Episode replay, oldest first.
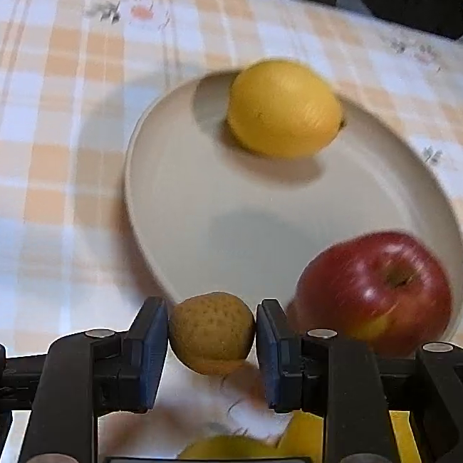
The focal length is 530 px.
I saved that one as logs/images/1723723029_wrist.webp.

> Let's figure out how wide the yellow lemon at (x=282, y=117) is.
Approximately 6.6 centimetres
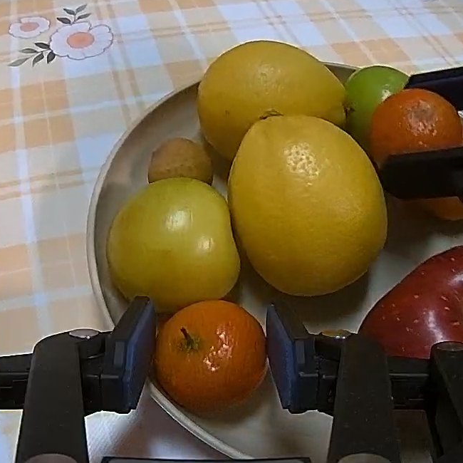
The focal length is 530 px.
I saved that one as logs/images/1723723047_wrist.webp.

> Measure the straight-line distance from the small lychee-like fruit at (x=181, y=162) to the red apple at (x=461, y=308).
Approximately 11.9 centimetres
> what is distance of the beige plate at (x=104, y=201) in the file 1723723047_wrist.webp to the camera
Approximately 19.8 centimetres
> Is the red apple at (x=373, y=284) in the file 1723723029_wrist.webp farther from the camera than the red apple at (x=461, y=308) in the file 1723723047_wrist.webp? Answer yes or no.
Yes
